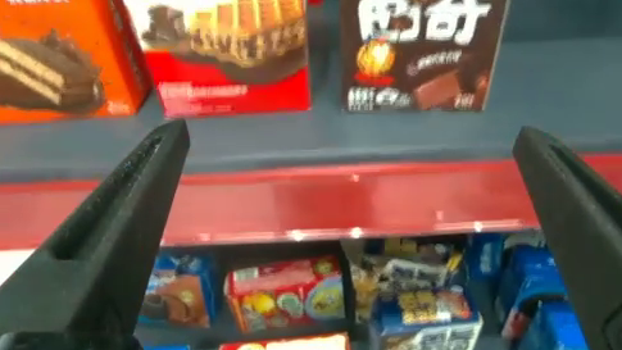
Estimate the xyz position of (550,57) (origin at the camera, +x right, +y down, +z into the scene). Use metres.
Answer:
(0.184, -0.091, 0.318)

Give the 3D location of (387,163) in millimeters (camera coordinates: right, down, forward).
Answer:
(43, -7, 236)

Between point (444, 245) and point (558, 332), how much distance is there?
143 millimetres

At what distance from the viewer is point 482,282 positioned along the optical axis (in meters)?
0.577

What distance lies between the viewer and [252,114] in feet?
0.903

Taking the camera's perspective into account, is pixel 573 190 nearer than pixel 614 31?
Yes

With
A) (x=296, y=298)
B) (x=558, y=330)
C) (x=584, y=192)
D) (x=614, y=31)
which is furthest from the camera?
(x=296, y=298)

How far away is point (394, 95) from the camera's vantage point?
0.854ft

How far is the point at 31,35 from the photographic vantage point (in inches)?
9.78

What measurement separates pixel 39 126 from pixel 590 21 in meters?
0.448

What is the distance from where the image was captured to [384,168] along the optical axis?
230mm

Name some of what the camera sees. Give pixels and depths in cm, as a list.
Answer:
- red wafer box [216, 16]: 23.3 cm
- brown cookie box [427, 16]: 22.4 cm
- orange box [10, 28]: 24.6 cm

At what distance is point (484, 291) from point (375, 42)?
1.510ft

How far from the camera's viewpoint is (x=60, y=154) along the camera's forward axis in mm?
256

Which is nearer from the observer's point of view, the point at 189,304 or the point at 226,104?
the point at 226,104

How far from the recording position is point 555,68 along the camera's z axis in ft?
1.005

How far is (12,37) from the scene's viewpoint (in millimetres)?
250

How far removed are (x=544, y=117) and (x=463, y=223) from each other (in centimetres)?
9.1
